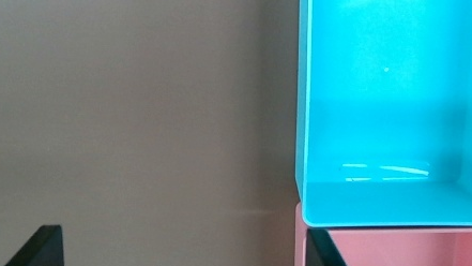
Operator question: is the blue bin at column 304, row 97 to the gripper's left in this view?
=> no
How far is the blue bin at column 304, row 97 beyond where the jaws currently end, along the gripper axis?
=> 28.5 cm
